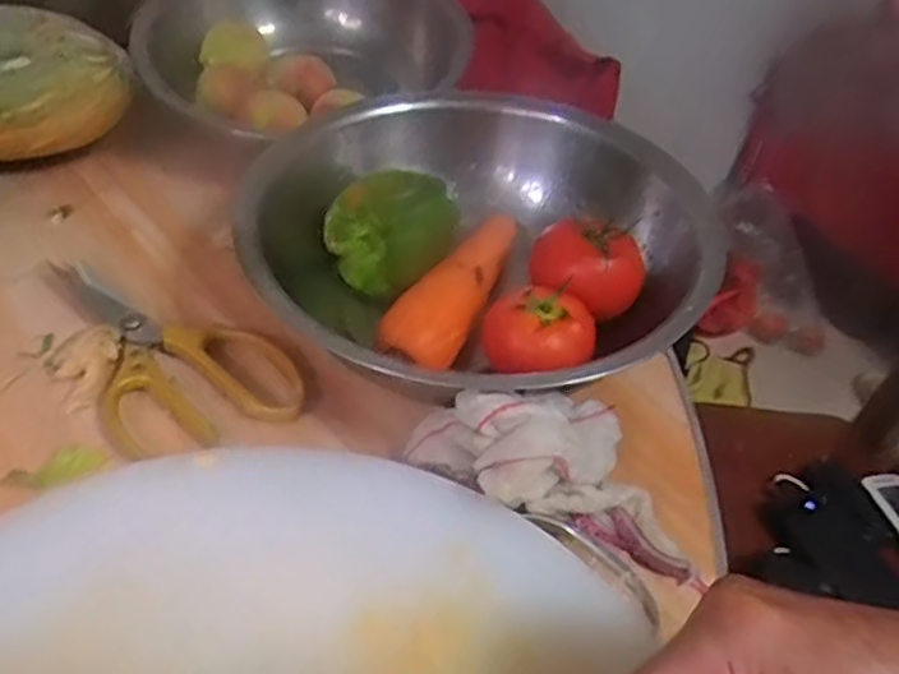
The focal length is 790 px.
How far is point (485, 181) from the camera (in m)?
0.496
